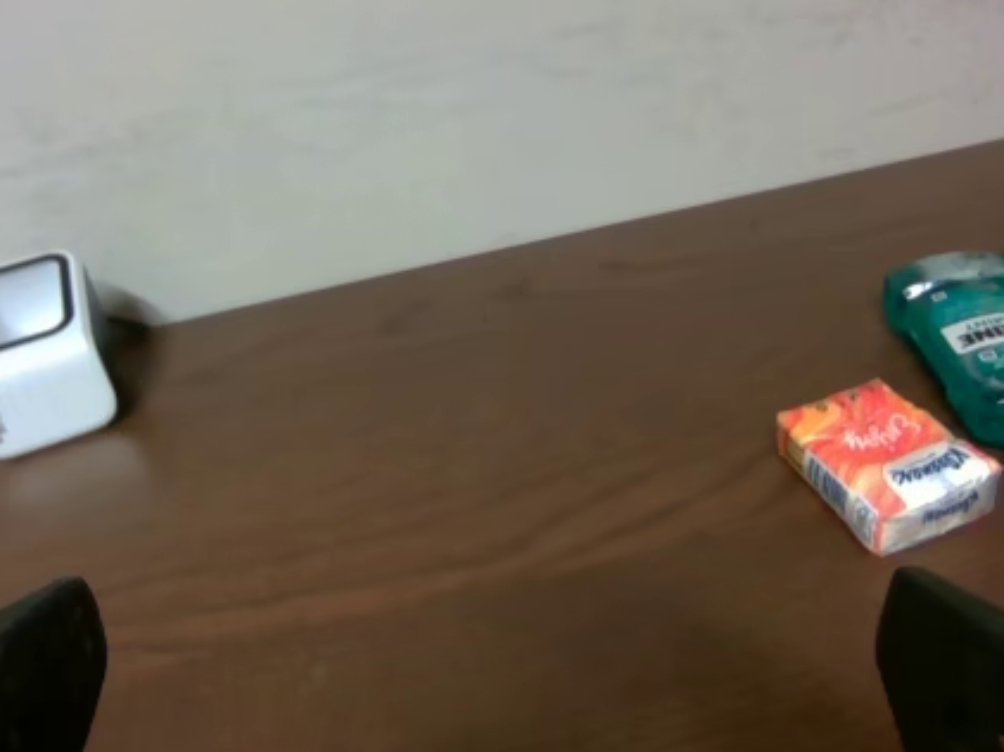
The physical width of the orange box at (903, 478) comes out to 7.2cm.
